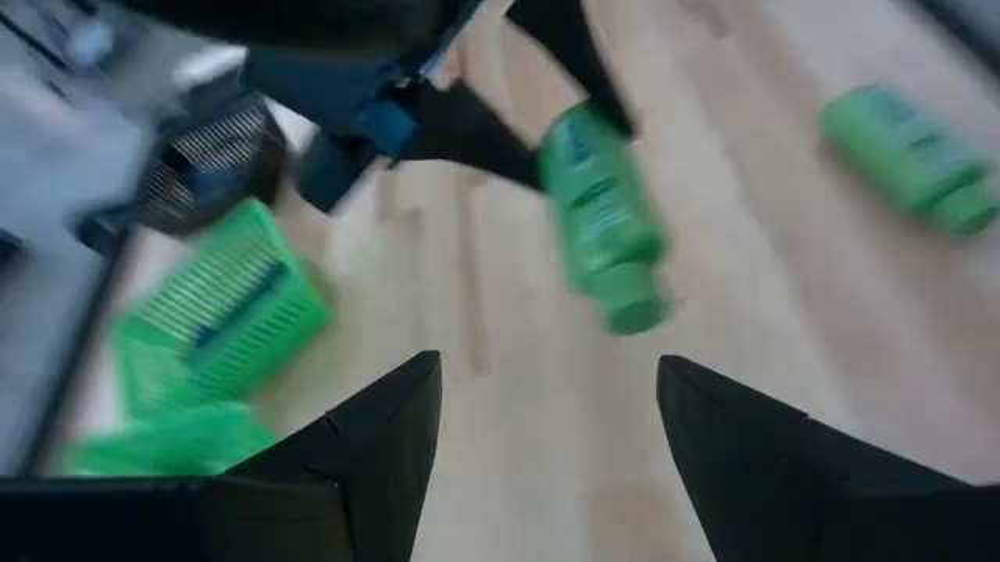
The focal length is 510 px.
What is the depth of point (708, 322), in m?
0.274
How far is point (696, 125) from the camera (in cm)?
34.3
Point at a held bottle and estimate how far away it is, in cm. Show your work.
Location: (602, 211)
Opposite edges: (556, 230), (650, 207)
Apparent span = sqrt((650 - 556)^2 + (230 - 207)^2) = 97 px
Actual span ≈ 3.4 cm
Distance from the camera = focal length * actual span / apparent span = 510 * 3.4 / 97 = 17.9 cm
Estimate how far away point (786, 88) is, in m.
0.330
